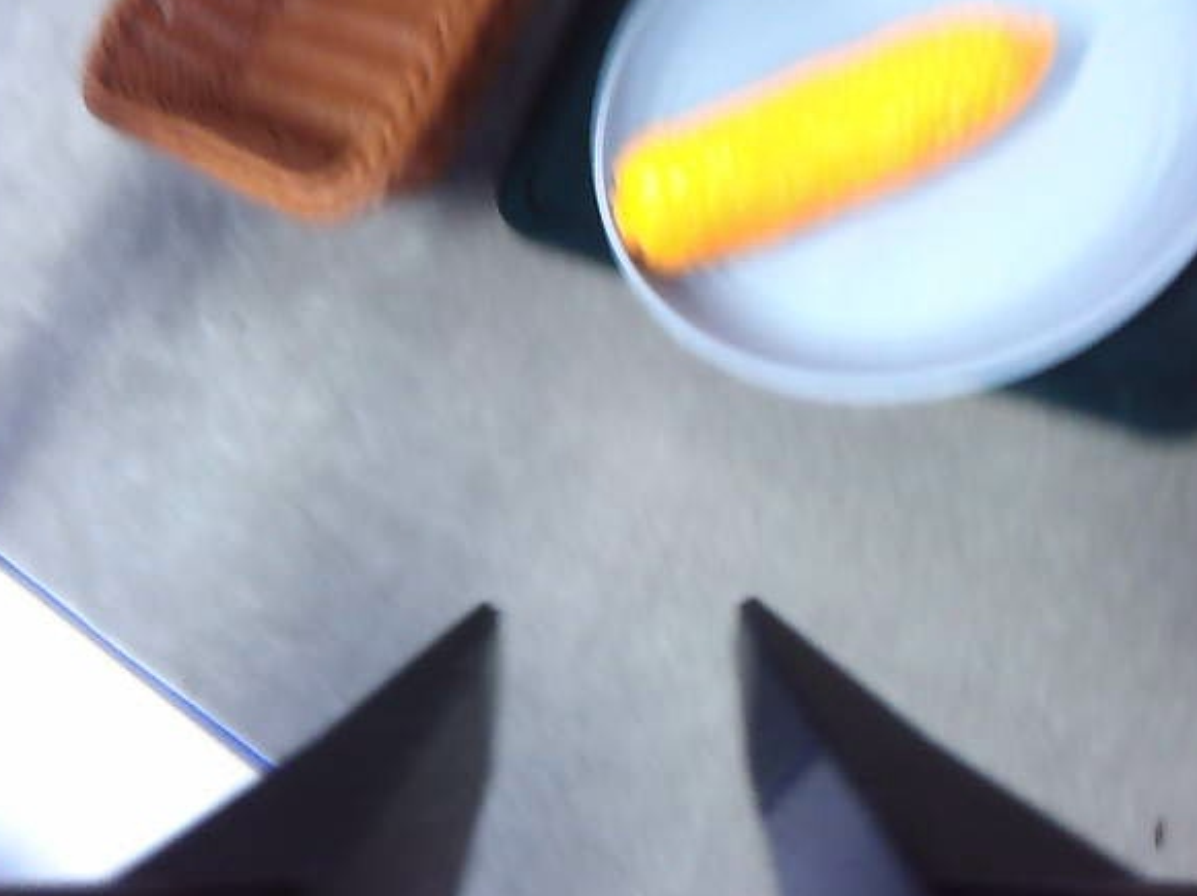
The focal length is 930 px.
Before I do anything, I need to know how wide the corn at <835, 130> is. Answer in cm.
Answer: About 4.6cm.
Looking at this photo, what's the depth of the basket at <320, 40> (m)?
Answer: About 0.428m.
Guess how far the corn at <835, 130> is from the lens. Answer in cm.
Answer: About 27.7cm.
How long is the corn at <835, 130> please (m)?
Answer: About 0.140m.
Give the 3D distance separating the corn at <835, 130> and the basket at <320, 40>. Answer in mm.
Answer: About 266mm.
